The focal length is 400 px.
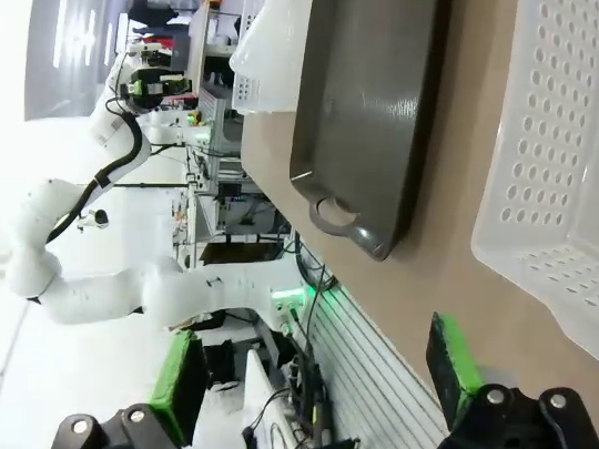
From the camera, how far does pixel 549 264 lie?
181 mm

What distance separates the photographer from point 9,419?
2246 millimetres

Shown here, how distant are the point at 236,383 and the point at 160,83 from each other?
275.0 cm

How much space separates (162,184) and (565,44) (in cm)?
302.0

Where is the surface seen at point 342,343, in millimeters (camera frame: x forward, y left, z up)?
(812, -89, -247)

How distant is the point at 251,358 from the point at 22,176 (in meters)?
3.706

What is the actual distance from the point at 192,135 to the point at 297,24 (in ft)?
6.475

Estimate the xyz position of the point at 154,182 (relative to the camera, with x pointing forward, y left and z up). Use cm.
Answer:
(297.8, 112.1, 33.2)

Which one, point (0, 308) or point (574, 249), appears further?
point (0, 308)

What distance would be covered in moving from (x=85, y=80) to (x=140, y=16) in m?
1.785

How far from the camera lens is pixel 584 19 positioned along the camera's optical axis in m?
0.162

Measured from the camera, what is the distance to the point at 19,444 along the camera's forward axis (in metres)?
2.117

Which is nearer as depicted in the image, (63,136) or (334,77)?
(334,77)

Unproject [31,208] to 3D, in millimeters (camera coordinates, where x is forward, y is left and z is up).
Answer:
(758, 596, 41)

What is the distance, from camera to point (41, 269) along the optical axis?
2.520 ft

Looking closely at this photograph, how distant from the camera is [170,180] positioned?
303.5cm

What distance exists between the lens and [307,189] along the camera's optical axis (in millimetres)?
554

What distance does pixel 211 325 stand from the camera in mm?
3150

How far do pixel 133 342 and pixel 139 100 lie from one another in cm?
312.3

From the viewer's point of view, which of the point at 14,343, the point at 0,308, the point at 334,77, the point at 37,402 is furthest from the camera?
the point at 0,308

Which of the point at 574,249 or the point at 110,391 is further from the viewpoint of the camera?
the point at 110,391

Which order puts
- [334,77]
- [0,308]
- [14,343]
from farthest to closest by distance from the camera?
[0,308] → [14,343] → [334,77]

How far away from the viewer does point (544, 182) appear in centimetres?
18.8
